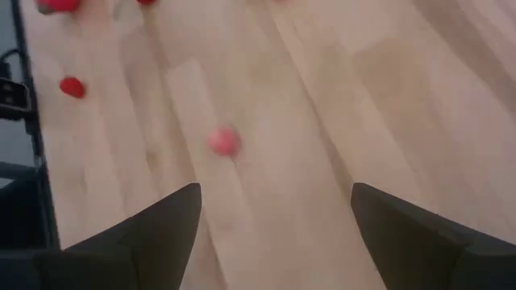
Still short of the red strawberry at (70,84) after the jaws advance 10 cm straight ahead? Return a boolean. true
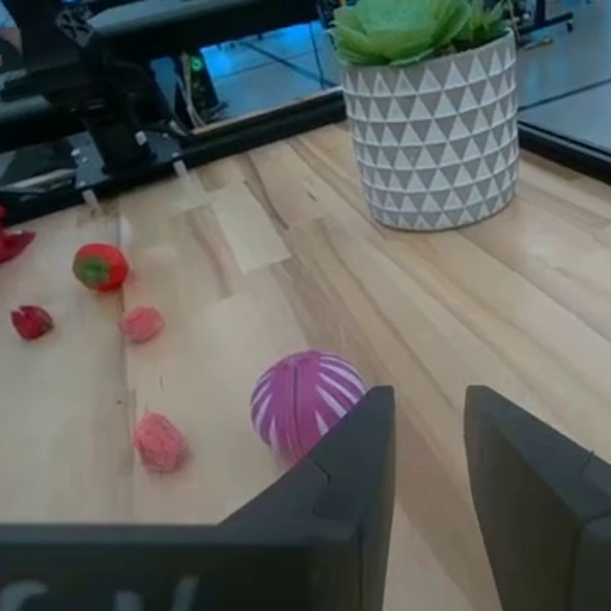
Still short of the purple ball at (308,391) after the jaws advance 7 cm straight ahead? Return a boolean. true
